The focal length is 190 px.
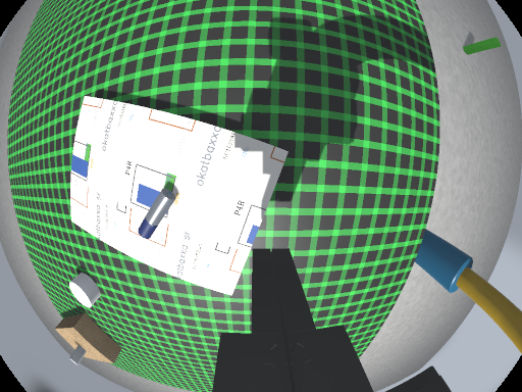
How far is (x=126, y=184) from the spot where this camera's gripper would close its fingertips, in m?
0.145

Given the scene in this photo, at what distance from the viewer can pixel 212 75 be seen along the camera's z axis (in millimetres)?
145

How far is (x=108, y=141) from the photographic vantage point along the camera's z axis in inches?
5.37

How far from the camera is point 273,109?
15.5 cm

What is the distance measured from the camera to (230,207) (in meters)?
0.156

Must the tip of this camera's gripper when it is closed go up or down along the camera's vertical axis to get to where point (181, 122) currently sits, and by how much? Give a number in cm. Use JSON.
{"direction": "up", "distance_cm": 10.1}

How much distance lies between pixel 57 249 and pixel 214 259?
1.061 feet

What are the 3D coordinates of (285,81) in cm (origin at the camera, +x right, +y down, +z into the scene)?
(2.3, -10.3, 14.9)

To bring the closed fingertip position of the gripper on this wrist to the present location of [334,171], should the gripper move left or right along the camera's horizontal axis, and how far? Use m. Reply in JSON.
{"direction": "right", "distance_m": 0.063}

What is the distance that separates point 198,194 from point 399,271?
28.0 cm

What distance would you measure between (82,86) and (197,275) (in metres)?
0.273

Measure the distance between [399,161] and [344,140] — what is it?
0.253ft

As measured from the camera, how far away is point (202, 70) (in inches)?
5.63

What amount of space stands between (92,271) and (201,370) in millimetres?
295

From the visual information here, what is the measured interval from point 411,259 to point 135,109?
0.379m

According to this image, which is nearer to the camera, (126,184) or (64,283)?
(126,184)

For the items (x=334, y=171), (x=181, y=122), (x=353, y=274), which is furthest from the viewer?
(x=353, y=274)

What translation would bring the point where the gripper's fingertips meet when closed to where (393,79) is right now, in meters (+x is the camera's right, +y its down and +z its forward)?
(0.139, -0.171, 0.021)

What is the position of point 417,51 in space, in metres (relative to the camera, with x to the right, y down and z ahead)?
(0.202, -0.186, 0.133)

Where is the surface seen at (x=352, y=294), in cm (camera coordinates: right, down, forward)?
(12.3, 13.3, 21.3)

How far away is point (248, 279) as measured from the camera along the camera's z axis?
0.198m

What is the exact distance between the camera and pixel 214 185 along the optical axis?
0.496 feet

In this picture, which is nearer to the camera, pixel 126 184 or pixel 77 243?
pixel 126 184

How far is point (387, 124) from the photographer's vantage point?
15.9cm

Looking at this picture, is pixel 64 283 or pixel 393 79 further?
pixel 64 283

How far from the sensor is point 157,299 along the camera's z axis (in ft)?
0.679

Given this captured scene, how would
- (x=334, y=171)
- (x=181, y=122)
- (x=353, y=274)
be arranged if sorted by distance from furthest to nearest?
(x=353, y=274) → (x=334, y=171) → (x=181, y=122)
